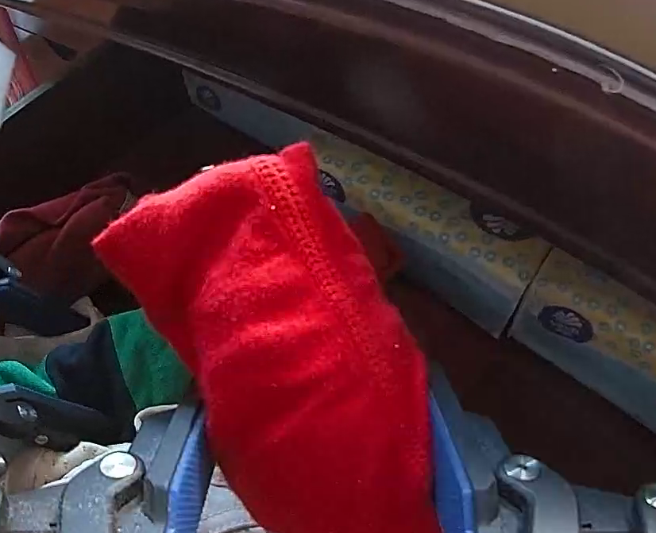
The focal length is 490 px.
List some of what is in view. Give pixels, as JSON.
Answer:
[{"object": "dark wooden drawer", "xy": [549, 96]}, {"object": "green-and-navy striped roll", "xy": [121, 359]}]

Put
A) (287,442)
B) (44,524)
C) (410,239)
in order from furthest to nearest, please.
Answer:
1. (410,239)
2. (287,442)
3. (44,524)

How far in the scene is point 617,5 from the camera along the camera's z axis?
3.46 inches

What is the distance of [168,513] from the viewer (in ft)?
0.230

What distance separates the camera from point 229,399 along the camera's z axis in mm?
93

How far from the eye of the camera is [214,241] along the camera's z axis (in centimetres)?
9.9

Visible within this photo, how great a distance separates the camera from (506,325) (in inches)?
8.47

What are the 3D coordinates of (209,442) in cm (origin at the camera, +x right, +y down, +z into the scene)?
(-2.5, 3.7, 9.7)

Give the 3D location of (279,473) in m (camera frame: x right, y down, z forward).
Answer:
(-0.010, 0.042, 0.093)

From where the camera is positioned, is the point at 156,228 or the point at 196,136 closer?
the point at 156,228

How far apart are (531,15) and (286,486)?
12.7 centimetres

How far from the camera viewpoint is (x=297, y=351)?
3.64 inches

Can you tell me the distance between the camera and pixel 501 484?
0.248 feet

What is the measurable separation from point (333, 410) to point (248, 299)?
2.7 cm

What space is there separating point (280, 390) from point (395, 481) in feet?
0.100

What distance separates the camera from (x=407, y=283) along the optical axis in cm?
24.6

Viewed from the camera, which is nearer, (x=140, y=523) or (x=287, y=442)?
(x=140, y=523)

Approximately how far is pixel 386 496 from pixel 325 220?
0.059 m
